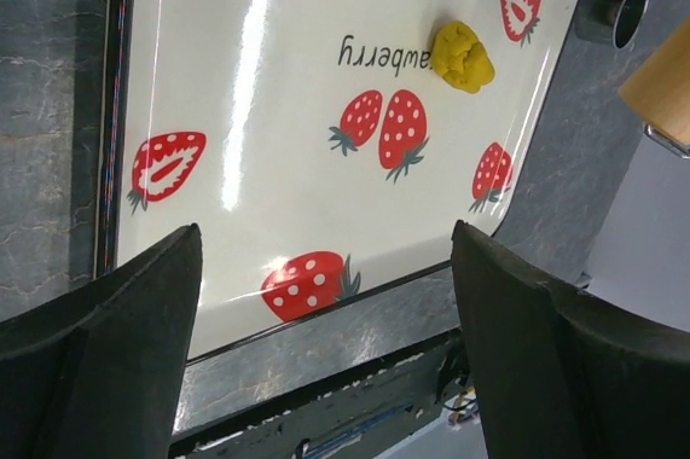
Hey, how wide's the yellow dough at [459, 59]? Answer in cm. 3.0 centimetres
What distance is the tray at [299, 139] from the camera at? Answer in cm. 27.8 centimetres
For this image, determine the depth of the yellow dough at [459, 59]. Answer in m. 0.304 metres
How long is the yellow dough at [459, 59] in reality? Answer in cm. 4.3 centimetres
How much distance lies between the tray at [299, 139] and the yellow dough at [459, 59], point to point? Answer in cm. 10.6 centimetres
